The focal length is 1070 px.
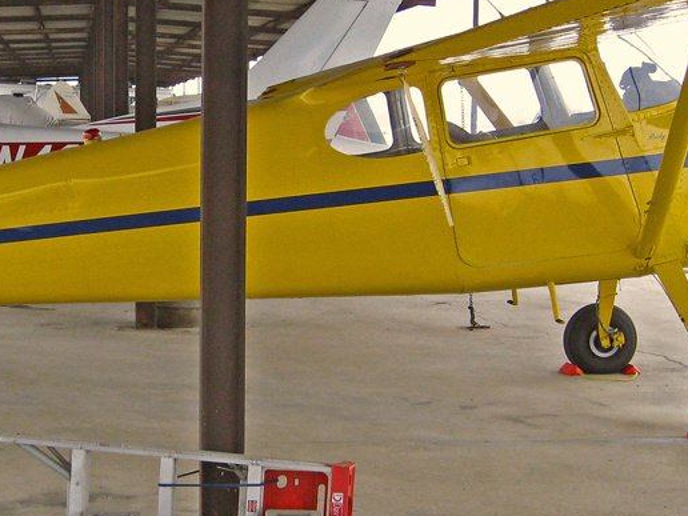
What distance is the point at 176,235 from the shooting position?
19.5ft

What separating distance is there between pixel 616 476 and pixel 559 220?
5.29 feet

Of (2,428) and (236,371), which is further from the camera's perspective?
(2,428)

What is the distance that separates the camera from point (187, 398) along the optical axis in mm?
7806

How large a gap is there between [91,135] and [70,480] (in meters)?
9.57

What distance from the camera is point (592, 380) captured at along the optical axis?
28.4 feet

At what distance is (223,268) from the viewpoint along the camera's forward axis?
14.7 feet

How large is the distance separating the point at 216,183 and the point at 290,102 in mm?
2045

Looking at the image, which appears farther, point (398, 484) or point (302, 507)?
point (398, 484)

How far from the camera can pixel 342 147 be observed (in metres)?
6.38

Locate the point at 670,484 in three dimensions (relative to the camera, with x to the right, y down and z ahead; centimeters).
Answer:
(170, 119, 591)

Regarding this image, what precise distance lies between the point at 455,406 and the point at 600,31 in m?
2.75

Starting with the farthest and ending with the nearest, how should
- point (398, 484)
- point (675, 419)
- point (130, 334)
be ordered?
1. point (130, 334)
2. point (675, 419)
3. point (398, 484)

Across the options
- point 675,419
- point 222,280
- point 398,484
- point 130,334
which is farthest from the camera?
point 130,334

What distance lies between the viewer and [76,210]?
587 cm

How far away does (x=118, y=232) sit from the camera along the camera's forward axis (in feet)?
19.4

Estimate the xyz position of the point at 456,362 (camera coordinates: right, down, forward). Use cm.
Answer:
(95, 88, 937)

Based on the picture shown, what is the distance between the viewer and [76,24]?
30.6 metres

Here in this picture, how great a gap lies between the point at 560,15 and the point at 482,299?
25.3ft

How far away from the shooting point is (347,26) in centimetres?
1595

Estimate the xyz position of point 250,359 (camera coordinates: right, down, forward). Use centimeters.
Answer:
(-82, 87, 927)

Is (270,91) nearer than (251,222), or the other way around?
(251,222)

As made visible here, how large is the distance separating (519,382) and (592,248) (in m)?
1.99
